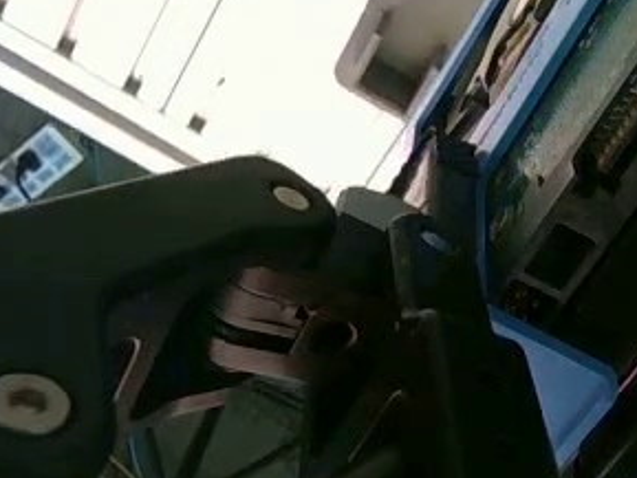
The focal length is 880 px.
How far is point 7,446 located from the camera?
7.1 centimetres

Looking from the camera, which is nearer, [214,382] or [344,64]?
[214,382]

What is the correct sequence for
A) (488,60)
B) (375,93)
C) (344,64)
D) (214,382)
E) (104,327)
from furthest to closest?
(344,64) → (375,93) → (488,60) → (214,382) → (104,327)

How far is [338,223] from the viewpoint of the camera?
0.121m

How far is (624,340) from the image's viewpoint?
0.425 feet

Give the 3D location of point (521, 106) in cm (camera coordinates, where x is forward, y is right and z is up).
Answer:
(15.7, 3.7, 2.4)

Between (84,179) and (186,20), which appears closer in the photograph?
(186,20)

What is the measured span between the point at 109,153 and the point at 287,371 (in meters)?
1.416

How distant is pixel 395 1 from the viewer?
0.459 meters

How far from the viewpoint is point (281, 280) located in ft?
0.369

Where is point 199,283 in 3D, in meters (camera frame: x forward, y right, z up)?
(0.104, -0.013, -0.005)

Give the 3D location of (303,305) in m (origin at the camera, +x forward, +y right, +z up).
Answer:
(0.115, -0.002, -0.009)

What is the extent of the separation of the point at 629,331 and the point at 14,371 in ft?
0.293

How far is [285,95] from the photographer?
1.659ft

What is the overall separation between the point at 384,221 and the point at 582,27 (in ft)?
0.175

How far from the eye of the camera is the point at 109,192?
4.08 inches

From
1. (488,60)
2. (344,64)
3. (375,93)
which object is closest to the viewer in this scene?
(488,60)

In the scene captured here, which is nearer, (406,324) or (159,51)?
(406,324)

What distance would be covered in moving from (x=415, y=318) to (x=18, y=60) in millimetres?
473

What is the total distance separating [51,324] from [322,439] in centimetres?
4.0

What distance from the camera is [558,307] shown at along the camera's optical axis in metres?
0.131

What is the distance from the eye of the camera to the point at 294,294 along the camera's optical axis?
114 mm
